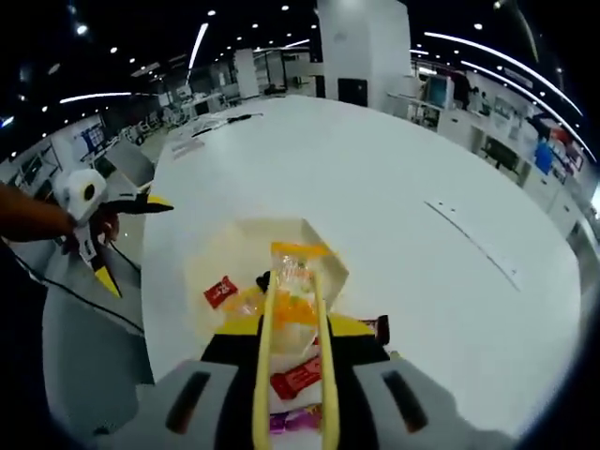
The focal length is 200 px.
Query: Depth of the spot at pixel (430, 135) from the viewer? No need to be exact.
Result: 66cm.
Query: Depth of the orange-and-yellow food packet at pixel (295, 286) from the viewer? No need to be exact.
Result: 15cm.
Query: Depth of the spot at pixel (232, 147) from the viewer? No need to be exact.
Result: 64cm.
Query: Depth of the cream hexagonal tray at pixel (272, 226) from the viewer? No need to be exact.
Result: 31cm.
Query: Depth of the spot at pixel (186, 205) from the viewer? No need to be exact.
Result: 42cm.
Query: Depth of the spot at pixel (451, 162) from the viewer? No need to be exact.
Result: 48cm.
